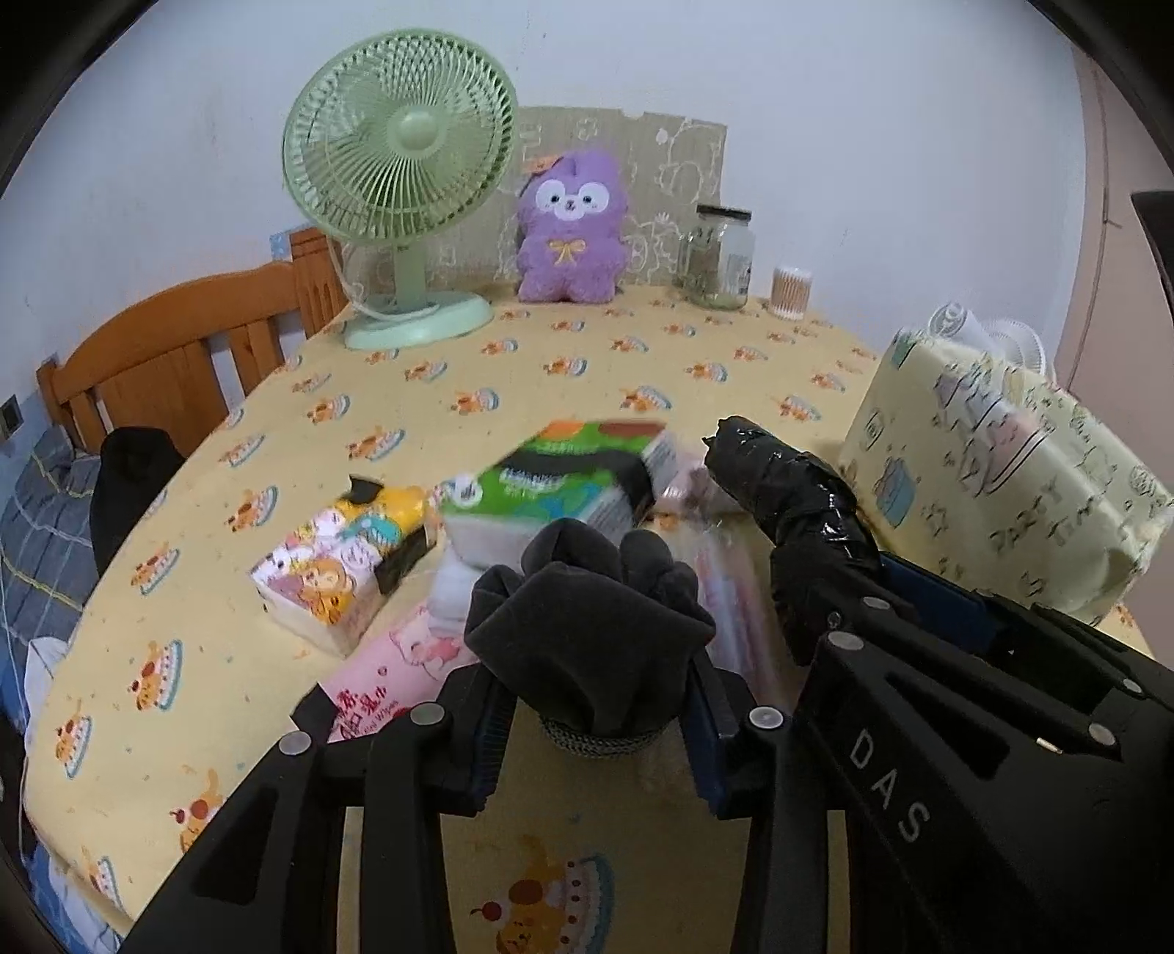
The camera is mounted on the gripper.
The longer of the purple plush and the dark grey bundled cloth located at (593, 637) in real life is the purple plush.
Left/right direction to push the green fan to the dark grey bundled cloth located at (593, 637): right.
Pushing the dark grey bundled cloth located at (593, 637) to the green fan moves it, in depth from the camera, farther
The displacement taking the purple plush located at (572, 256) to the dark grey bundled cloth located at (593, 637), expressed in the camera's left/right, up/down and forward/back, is 0.9 inches to the right, 13.1 inches down and 15.5 inches back.
